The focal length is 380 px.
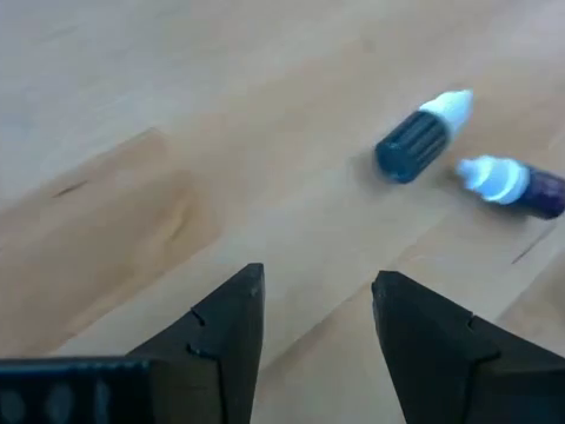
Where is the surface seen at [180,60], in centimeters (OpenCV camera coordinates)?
(-3.6, -5.3, 13.4)

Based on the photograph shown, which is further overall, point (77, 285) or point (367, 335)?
point (367, 335)

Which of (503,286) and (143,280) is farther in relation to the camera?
(503,286)

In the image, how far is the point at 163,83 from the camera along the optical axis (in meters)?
0.131

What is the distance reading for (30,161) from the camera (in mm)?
116

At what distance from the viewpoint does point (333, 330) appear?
5.32 inches

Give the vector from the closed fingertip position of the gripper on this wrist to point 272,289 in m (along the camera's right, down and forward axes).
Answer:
(-0.015, 0.006, 0.022)

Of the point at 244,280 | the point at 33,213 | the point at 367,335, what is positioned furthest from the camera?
the point at 367,335

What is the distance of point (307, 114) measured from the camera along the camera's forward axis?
0.145 m

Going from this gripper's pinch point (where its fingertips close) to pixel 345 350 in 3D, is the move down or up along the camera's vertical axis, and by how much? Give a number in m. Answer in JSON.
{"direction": "down", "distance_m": 0.029}

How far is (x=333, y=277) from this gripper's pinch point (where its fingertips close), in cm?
3.0

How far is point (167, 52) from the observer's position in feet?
0.437

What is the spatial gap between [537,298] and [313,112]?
126mm

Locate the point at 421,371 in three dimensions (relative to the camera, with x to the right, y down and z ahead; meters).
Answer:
(0.028, 0.032, 0.076)

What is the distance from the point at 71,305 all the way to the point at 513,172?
16.6 cm

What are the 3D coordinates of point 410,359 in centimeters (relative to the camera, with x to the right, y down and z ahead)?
(2.8, 3.2, 8.1)

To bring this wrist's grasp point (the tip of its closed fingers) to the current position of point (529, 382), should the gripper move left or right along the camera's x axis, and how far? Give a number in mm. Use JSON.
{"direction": "right", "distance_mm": 20}

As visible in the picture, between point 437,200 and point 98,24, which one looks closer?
point 98,24

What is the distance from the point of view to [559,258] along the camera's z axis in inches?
6.71

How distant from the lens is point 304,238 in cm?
13.7

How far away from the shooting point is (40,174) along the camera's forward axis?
0.116 metres

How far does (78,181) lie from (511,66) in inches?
7.59

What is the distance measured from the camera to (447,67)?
6.61 inches

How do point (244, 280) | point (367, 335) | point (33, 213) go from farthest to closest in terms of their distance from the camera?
point (367, 335) → point (33, 213) → point (244, 280)

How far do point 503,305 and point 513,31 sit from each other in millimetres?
132

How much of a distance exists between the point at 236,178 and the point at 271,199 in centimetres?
1.4

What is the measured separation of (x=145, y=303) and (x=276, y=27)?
0.363 feet
